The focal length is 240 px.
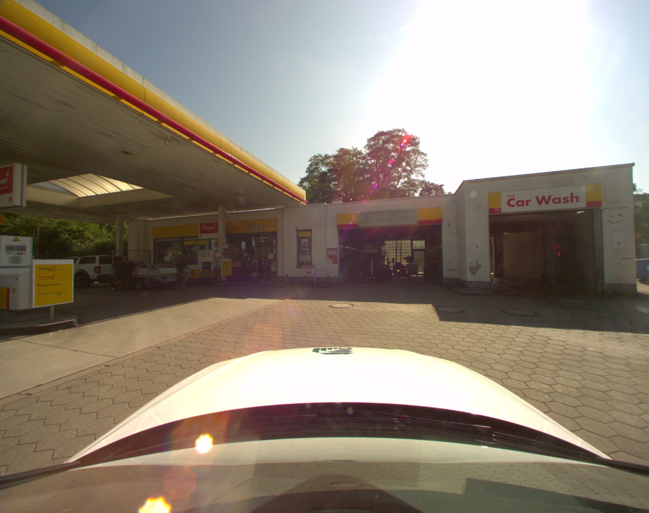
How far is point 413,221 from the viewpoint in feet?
41.2

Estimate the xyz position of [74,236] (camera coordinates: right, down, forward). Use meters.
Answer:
(-23.54, -1.69, 22.44)

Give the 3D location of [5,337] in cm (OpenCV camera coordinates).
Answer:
(-640, 160, 480)

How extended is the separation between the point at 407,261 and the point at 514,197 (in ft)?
38.3

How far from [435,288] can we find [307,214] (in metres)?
7.77

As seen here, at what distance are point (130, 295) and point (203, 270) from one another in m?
4.58

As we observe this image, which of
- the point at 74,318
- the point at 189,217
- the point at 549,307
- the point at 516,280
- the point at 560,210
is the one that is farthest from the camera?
the point at 189,217

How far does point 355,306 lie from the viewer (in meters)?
7.34

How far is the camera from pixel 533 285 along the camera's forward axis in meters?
11.5

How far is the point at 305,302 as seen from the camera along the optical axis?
8135mm

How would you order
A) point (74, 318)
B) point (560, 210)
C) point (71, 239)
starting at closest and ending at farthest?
1. point (74, 318)
2. point (560, 210)
3. point (71, 239)

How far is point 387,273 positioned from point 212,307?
49.7 ft

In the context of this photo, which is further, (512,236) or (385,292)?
(512,236)

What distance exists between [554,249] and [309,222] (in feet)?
38.7

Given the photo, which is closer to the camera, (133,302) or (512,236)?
(133,302)

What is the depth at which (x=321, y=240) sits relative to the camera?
13756mm

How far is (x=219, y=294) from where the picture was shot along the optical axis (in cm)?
1047

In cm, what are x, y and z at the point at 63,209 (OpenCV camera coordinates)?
(-1605, -275, 1470)

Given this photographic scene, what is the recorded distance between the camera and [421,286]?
37.7 feet

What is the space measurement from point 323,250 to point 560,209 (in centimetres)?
1027

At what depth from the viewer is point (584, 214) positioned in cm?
1023

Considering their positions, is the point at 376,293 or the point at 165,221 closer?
the point at 376,293

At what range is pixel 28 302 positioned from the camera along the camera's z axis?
5.49 metres
